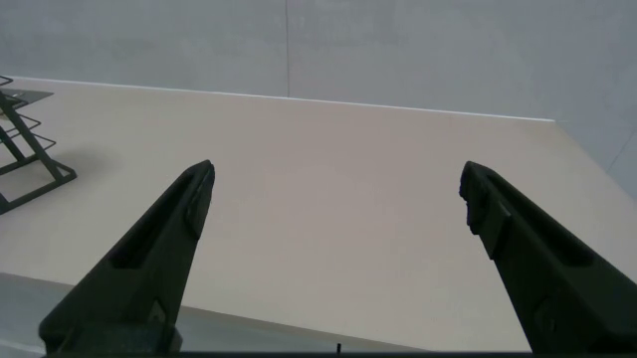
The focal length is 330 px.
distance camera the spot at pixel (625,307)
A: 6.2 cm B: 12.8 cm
A: 6.2 cm
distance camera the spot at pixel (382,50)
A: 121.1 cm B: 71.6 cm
B: 71.6 cm
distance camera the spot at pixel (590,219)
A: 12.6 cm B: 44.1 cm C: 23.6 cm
B: 44.1 cm
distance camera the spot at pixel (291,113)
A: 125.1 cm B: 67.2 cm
B: 67.2 cm
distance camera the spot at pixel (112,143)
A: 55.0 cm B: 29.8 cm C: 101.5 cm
A: 55.0 cm
